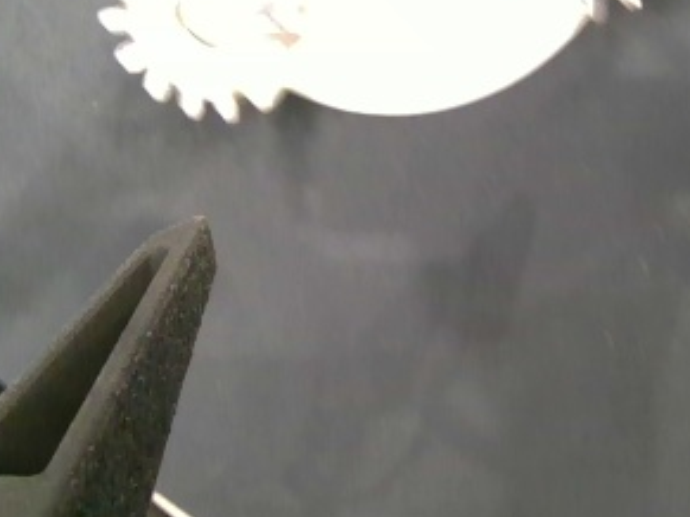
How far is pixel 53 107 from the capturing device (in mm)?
258

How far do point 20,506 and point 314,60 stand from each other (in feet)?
0.56

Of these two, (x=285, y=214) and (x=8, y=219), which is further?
(x=8, y=219)

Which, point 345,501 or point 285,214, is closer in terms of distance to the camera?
point 285,214

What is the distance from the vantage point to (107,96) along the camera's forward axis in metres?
0.25

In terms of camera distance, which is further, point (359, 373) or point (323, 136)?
point (359, 373)

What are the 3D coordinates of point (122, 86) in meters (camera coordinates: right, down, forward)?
(-0.068, -0.053, 0.250)

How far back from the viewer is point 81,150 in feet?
0.86

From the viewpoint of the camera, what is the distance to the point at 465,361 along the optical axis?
27.2 centimetres

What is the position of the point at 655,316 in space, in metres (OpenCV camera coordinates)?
(0.105, 0.020, 0.250)

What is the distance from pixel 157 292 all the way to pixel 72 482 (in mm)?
34

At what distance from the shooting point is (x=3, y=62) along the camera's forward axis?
0.25 metres

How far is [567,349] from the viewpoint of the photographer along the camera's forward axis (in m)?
0.26

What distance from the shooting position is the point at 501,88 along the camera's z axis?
0.742ft

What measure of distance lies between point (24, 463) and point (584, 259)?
19.5 centimetres

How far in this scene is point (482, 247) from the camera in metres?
0.25

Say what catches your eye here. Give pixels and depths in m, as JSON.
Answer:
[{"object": "disc", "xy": [449, 15], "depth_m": 0.213}]

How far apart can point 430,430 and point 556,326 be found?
0.07 metres
